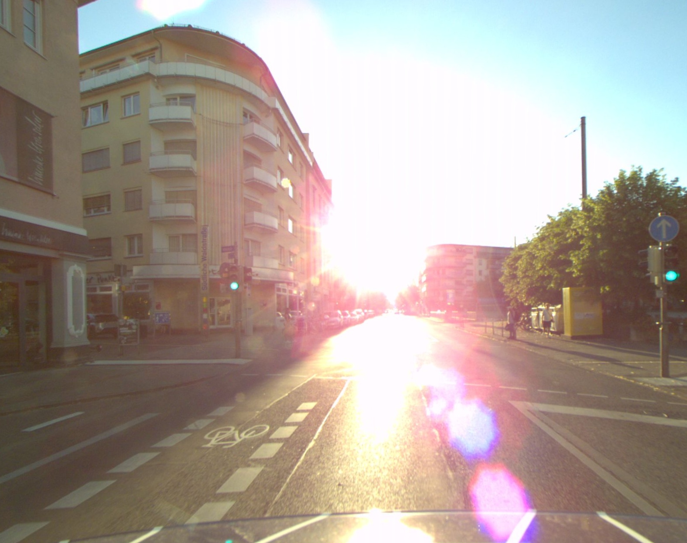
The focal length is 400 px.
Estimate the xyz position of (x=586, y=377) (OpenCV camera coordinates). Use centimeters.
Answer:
(630, 273, 935)

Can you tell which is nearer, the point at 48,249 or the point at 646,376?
the point at 646,376

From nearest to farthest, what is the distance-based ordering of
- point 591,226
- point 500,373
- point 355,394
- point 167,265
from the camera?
point 355,394
point 500,373
point 591,226
point 167,265

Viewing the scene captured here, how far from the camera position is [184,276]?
2579 centimetres

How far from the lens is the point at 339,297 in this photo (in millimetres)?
63934

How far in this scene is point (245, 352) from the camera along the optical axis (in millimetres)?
16221

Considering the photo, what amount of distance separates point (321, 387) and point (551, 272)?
16.8m

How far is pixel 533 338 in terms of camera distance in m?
20.2

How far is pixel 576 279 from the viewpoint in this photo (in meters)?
18.1

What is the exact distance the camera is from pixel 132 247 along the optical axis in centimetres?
2992

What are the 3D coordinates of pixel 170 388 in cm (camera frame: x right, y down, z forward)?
(-379, 267, 935)

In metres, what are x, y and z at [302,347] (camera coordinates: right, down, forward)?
(-1.71, 3.42, 17.92)

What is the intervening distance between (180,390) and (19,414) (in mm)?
2614

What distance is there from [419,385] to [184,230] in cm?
2402

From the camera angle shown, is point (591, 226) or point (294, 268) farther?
point (294, 268)

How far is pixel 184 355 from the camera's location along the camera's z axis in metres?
16.0

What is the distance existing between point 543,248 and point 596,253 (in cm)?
473

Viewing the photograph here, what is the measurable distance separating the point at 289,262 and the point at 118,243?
1194 cm

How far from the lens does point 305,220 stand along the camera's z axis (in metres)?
42.3

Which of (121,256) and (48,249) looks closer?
(48,249)

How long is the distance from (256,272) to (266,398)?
20.3m

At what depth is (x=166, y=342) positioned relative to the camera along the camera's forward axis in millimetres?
23593

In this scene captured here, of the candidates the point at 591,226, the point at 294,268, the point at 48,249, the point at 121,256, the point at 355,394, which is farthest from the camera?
the point at 294,268
